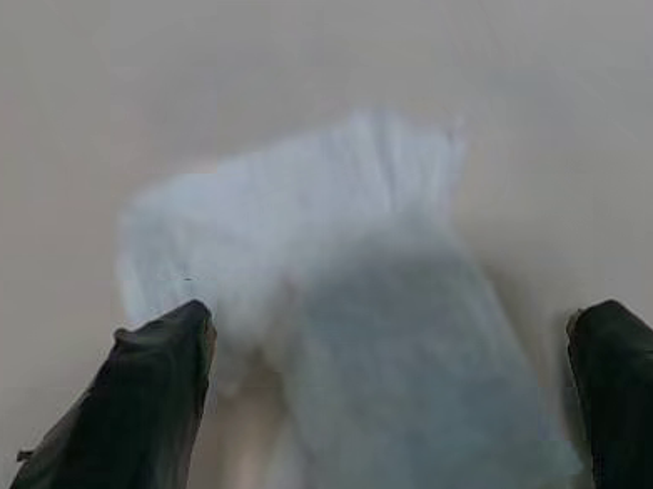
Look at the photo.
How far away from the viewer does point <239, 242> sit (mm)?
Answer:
Around 117 mm.
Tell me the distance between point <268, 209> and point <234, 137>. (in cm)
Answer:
Around 1.8 cm.
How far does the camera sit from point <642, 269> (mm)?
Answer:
Around 105 mm.
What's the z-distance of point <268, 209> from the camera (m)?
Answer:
Around 0.119 m.
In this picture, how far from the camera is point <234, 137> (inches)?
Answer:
Around 5.1 in.
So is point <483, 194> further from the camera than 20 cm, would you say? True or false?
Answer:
False.
